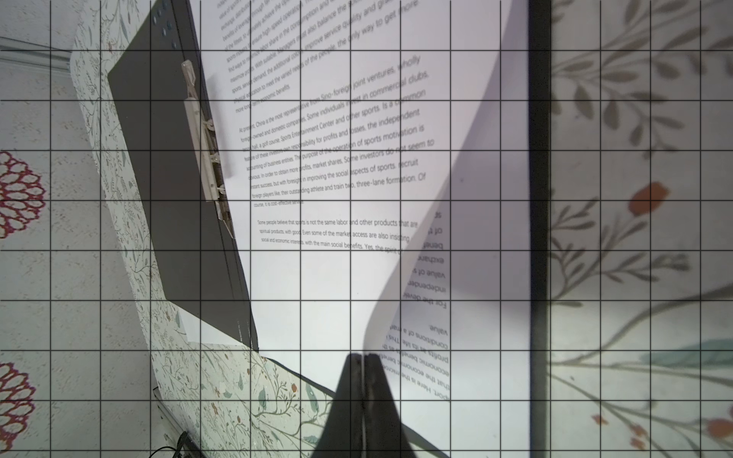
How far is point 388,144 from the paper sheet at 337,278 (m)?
I get 0.082 m.
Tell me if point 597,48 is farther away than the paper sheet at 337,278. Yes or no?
No.
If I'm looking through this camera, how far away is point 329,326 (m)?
Maybe 0.172 m.
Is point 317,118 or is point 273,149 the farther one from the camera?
point 273,149
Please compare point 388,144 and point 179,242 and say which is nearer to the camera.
That's point 388,144.
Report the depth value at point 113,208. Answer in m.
I'd estimate 0.516 m.
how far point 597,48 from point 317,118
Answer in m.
Roughly 0.118 m.
